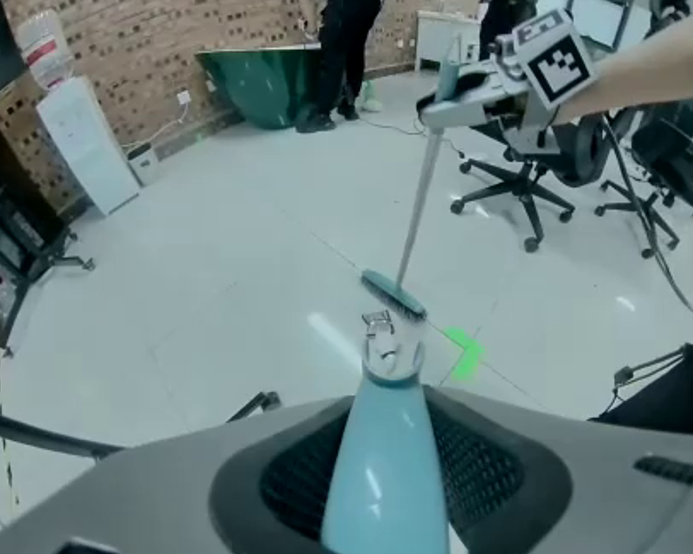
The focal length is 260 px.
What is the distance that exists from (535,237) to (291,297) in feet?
3.315

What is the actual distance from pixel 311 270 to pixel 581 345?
3.387 feet

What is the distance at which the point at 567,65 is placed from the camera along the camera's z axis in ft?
0.460

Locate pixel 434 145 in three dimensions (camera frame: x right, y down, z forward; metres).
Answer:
(0.116, -0.179, 0.308)

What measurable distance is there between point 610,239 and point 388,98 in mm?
2116

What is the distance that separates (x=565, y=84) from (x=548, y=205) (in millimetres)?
1278

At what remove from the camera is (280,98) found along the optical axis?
1528mm

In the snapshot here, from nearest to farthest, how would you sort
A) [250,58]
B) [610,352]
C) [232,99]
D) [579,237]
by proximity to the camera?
1. [610,352]
2. [579,237]
3. [250,58]
4. [232,99]

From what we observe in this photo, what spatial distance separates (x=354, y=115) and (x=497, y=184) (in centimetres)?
128.6

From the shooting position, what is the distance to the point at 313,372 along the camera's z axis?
74.7 centimetres

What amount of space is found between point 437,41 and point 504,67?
3.583 m

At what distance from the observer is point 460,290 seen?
85.5 cm

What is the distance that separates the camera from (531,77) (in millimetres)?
165

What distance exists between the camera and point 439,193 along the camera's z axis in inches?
46.18

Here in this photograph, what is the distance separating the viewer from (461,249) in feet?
3.149

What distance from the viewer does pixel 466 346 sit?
0.739 metres

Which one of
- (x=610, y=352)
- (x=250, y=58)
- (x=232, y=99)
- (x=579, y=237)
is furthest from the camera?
(x=232, y=99)

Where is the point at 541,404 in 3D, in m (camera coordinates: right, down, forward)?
(0.577, 0.401, 0.597)

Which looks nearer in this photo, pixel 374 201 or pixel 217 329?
pixel 217 329

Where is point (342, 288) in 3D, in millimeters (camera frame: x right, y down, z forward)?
(-16, 42, 906)

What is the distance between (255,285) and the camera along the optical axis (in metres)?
0.949

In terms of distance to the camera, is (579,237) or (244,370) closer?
(244,370)

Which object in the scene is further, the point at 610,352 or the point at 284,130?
the point at 284,130
